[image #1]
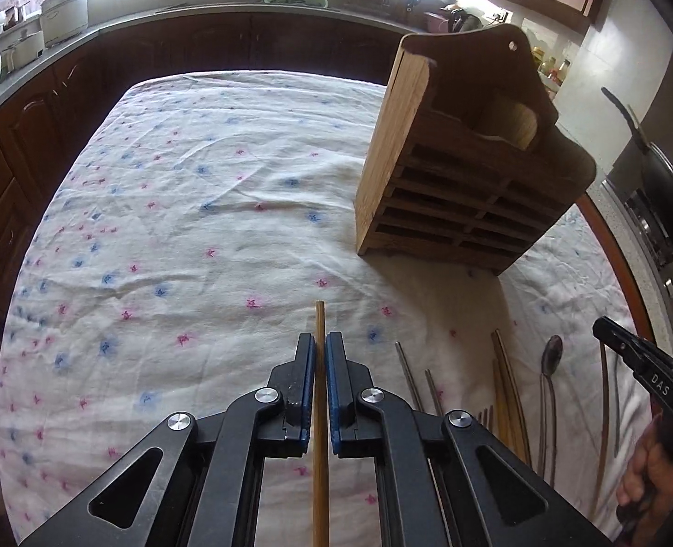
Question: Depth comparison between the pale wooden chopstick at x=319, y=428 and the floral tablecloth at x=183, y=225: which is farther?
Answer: The floral tablecloth, by depth.

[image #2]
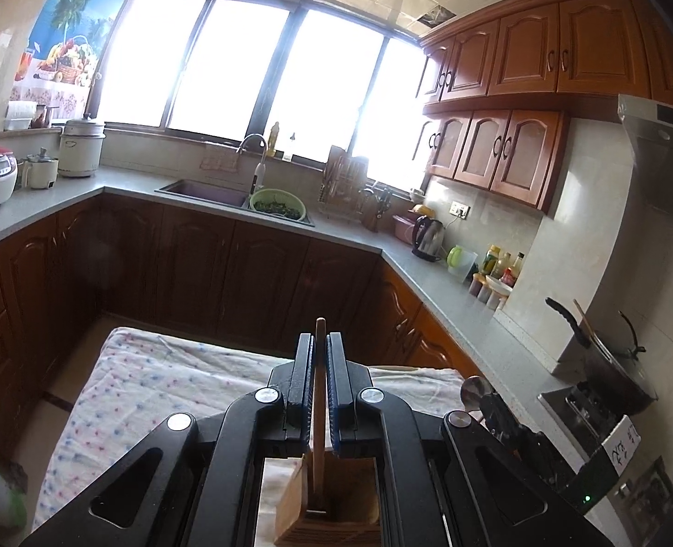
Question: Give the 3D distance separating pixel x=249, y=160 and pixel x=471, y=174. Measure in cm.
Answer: Just about 125.8 cm.

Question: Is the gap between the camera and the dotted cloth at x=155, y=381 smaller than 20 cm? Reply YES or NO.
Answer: NO.

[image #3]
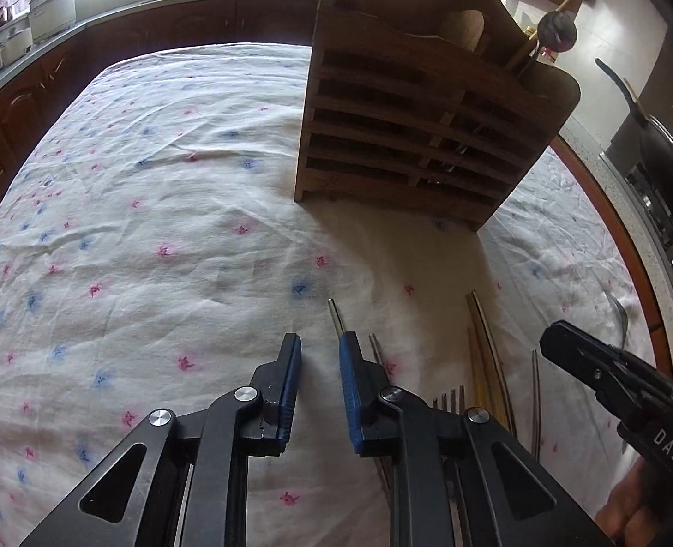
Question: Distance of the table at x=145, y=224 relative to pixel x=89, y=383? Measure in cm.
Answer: 9.6 cm or so.

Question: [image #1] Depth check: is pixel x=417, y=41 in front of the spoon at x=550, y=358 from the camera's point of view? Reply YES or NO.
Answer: YES.

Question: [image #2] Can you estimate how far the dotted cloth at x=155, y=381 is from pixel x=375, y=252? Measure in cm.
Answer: About 118.1 cm.

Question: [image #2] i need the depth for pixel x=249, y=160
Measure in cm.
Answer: Roughly 158.5 cm.

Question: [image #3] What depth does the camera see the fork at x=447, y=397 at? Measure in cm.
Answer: Roughly 12.9 cm from the viewpoint.

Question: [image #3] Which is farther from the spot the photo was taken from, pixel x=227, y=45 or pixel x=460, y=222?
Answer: Pixel x=227, y=45 is farther.

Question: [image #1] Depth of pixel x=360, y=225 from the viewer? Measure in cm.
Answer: I'd estimate 20.6 cm.

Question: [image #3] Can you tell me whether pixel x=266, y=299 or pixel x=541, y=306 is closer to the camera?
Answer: The nearer one is pixel x=266, y=299.

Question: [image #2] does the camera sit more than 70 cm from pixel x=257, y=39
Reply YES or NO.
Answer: YES.

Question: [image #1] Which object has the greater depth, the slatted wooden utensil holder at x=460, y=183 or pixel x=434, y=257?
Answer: It's pixel x=434, y=257.

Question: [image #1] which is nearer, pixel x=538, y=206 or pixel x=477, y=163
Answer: Pixel x=477, y=163.

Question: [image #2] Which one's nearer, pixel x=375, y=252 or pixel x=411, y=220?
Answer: Pixel x=375, y=252 is closest.

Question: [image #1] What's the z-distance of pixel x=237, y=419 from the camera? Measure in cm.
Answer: 6.2 cm, roughly.

